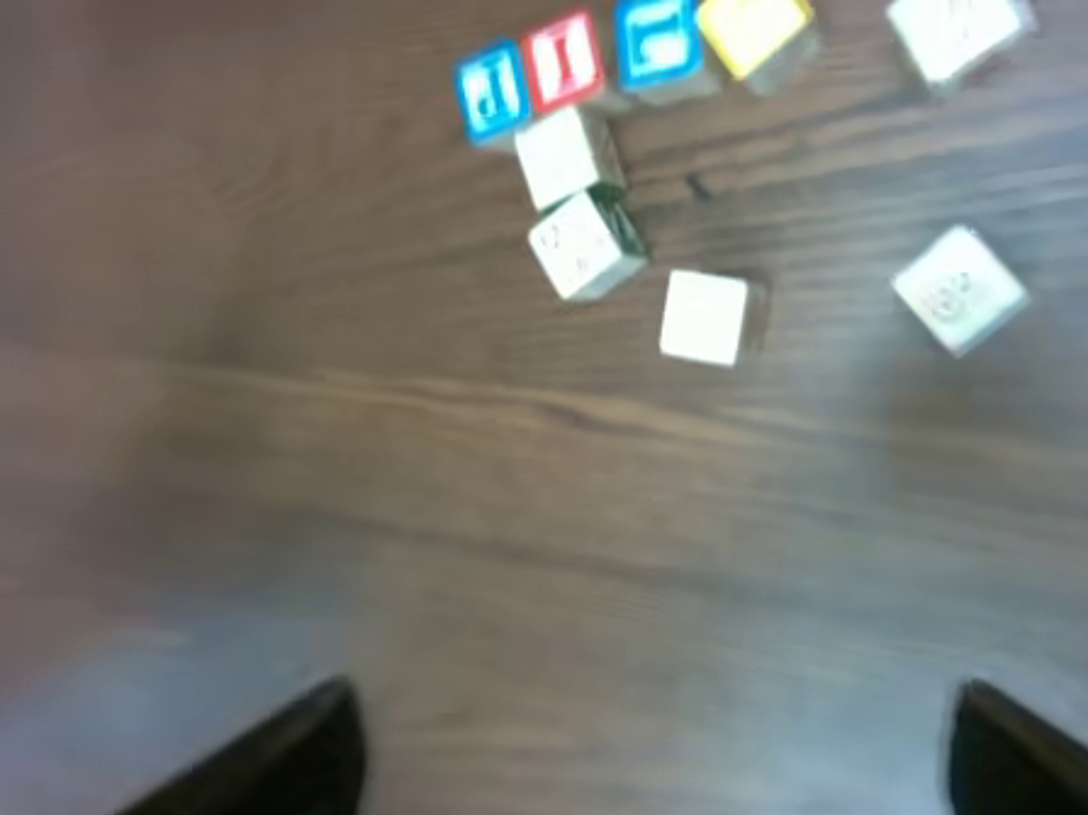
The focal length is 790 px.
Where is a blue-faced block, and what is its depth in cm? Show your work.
Location: (490, 74)
Opposite edges: (483, 52), (507, 149)
Apparent size = √((507 − 483)² + (149 − 52)²) = 100 px
Actual size ≈ 3.7 cm
Depth = focal length × actual size ÷ apparent size = 790 × 3.7 ÷ 100 = 29.2 cm
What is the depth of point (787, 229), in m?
0.30
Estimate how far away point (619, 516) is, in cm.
34.9
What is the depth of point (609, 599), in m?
0.36
